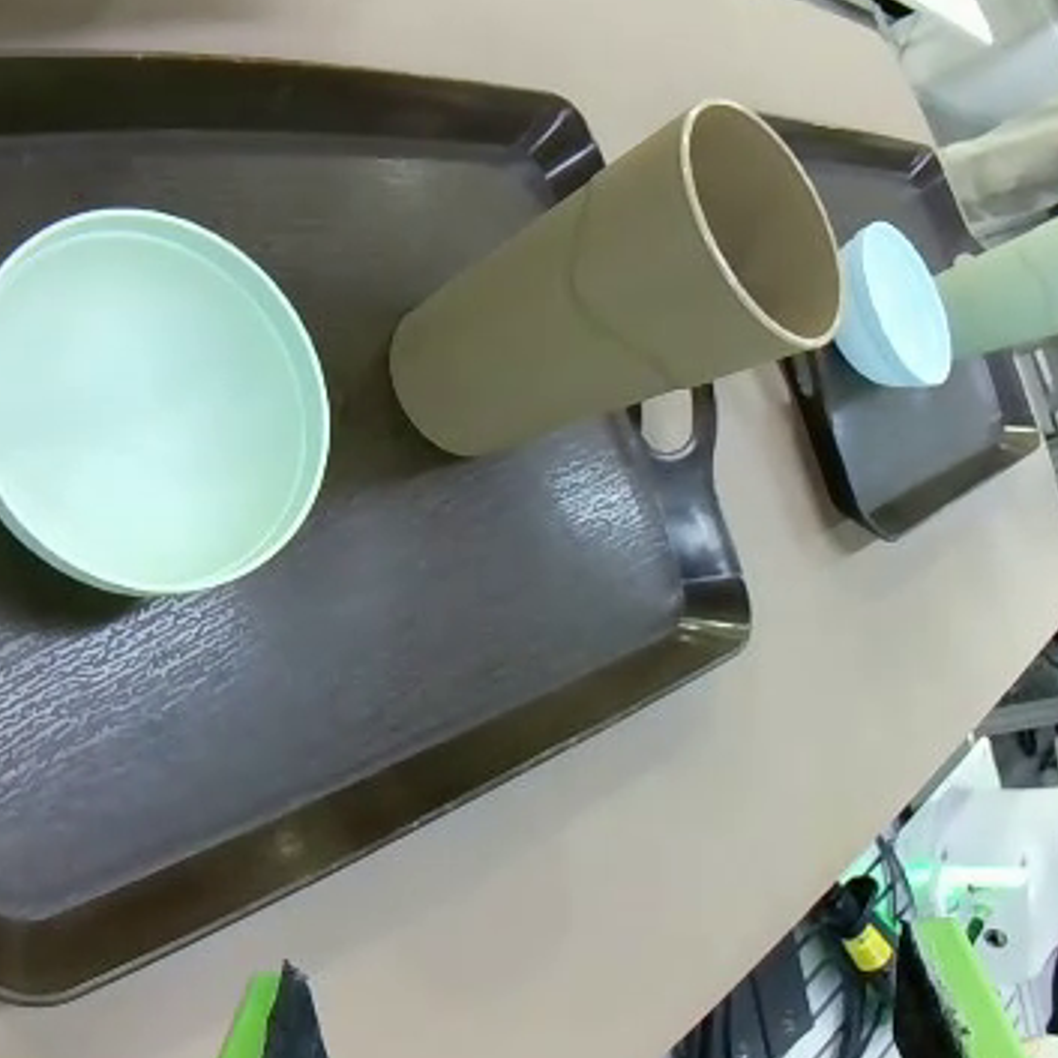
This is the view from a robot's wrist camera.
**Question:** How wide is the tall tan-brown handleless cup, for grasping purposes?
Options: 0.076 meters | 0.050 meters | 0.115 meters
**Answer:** 0.076 meters

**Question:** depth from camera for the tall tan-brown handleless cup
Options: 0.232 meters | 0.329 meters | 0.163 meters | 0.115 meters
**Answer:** 0.329 meters

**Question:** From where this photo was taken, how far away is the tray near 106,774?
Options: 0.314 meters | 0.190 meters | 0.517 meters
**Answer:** 0.314 meters

